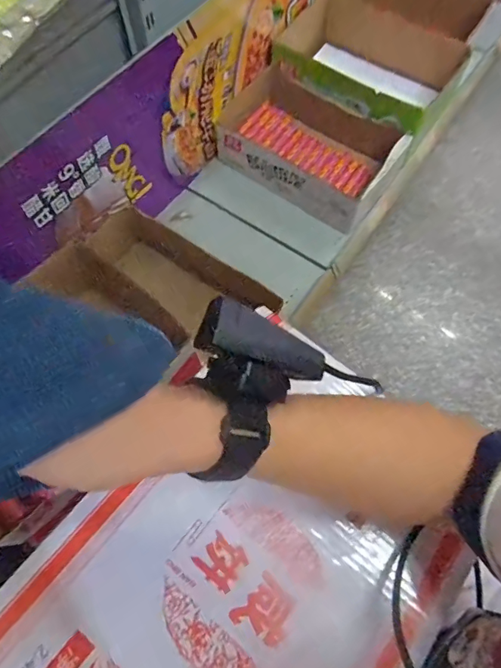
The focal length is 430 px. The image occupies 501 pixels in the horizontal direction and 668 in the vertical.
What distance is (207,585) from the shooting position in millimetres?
339

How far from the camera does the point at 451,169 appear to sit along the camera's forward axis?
1185mm

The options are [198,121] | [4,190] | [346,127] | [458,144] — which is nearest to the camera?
[4,190]

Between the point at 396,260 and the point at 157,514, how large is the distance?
0.902 meters

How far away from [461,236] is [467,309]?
205 millimetres

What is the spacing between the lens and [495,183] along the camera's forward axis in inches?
45.17

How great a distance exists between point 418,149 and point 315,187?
1.142ft

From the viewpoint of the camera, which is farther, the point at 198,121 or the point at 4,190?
the point at 198,121

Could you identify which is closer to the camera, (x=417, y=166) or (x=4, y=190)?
(x=4, y=190)

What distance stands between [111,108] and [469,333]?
86.5cm

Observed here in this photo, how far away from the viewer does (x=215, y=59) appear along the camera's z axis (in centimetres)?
79.6

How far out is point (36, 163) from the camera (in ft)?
2.032

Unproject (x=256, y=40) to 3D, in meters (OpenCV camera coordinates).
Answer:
(0.012, -0.599, 0.885)

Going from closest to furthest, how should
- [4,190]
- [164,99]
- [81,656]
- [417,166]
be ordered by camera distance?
1. [81,656]
2. [4,190]
3. [164,99]
4. [417,166]

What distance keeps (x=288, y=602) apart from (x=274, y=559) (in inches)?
1.22

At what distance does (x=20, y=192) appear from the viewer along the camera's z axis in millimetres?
615

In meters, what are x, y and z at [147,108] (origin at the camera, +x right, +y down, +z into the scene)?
(-0.175, -0.383, 0.736)

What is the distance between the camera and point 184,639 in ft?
1.061

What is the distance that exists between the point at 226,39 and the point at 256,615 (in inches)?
34.83

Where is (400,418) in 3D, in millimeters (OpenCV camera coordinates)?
(106, 60, 307)

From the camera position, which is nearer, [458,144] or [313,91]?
[313,91]

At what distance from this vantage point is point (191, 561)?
34.4 cm

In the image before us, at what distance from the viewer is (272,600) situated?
33.9cm
